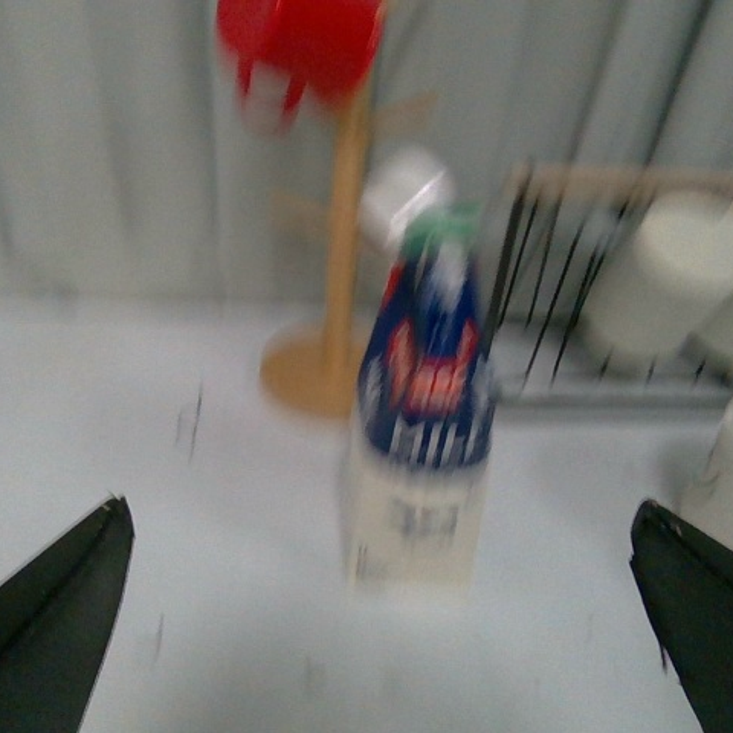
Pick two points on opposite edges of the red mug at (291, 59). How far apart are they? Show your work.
True span ≈ 7.9 cm
Endpoints: (231, 59), (373, 59)
Apparent span = 373 − 231 = 142 px
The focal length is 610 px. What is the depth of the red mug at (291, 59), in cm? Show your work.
Depth = focal length × true span / apparent span = 610 × 7.9 / 142 = 33.9 cm
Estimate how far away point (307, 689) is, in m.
0.311
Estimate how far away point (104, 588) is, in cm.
9.0
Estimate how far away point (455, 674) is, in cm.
32.0
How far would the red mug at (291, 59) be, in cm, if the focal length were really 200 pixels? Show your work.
Depth = focal length × true span / apparent span = 200 × 7.9 / 142 = 11.1 cm
